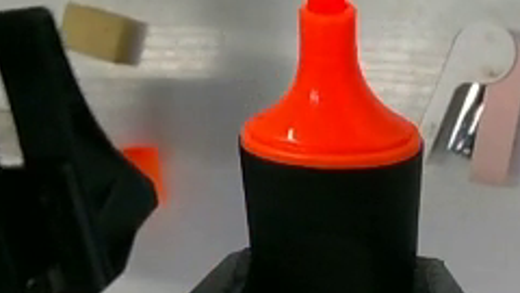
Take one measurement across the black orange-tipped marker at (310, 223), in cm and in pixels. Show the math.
True size ≈ 2.6 cm
Opposite edges: (250, 223), (417, 223)
Size in the image = 417 − 250 = 167 px
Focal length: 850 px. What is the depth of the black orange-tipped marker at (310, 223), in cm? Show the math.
Distance from the camera = focal length × true size ÷ size in the image = 850 × 2.6 ÷ 167 = 13.2 cm
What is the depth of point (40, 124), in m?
0.28
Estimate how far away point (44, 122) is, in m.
0.28
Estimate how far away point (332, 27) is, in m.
0.12
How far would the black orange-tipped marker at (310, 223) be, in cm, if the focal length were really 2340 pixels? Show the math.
Distance from the camera = focal length × true size ÷ size in the image = 2340 × 2.6 ÷ 167 = 36.4 cm
